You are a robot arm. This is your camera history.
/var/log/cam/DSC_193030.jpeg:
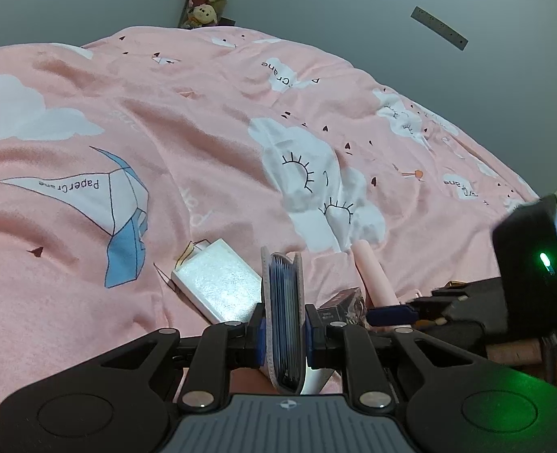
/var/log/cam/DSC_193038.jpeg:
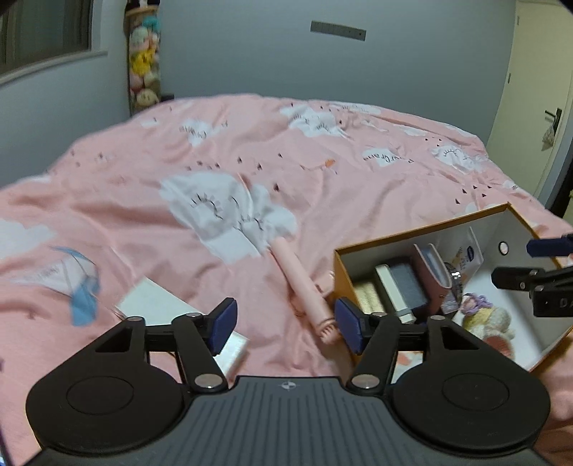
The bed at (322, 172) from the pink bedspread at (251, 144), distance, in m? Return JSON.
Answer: {"estimate_m": 0.25}
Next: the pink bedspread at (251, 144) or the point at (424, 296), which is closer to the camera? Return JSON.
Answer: {"estimate": "point at (424, 296)"}
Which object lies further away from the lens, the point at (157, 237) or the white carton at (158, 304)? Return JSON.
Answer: {"estimate": "point at (157, 237)"}
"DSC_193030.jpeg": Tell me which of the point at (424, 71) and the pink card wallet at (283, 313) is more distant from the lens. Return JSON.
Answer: {"estimate": "point at (424, 71)"}
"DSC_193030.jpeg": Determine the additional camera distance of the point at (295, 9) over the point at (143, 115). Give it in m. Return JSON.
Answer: {"estimate_m": 1.36}
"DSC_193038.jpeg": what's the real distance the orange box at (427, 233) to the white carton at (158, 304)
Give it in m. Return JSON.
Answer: {"estimate_m": 0.33}
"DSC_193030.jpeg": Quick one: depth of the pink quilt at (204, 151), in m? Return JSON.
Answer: {"estimate_m": 0.33}
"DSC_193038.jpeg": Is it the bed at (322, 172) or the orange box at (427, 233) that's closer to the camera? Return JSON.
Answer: {"estimate": "orange box"}
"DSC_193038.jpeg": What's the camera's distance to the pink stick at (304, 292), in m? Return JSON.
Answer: {"estimate_m": 0.33}
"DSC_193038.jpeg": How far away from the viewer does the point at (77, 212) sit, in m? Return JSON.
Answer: {"estimate_m": 0.34}
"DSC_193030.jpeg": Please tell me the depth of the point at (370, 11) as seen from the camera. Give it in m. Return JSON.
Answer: {"estimate_m": 1.58}
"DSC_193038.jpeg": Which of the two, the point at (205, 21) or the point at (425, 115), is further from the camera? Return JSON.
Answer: {"estimate": "point at (425, 115)"}
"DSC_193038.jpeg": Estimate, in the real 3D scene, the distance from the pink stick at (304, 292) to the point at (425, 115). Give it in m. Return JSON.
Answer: {"estimate_m": 2.36}
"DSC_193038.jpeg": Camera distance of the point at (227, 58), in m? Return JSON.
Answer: {"estimate_m": 1.72}
